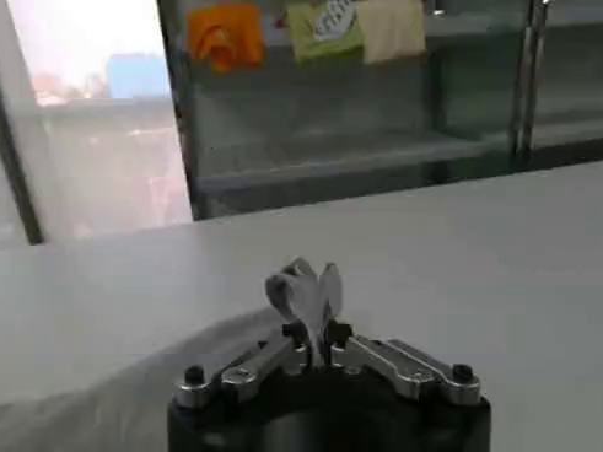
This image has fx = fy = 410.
<question>Looking at this photo, would you say the spot at [149, 54] is nearer to the camera than the spot at [187, 312]?</question>
<answer>No.</answer>
<question>Give an estimate of the distance between the spot at [187, 312] and the spot at [523, 165]. I need it in feet.</question>
<answer>3.9 feet.</answer>
<question>is the spot at [396, 117] behind the spot at [523, 165] depth-wise</question>
<answer>Yes.</answer>
<question>how far is the spot at [396, 117] from the spot at [452, 114] in real life
I need it in feet.</question>
<answer>0.7 feet.</answer>
<question>In this image, is the spot at [473, 62] over 10 feet away from the camera?</question>
<answer>No.</answer>
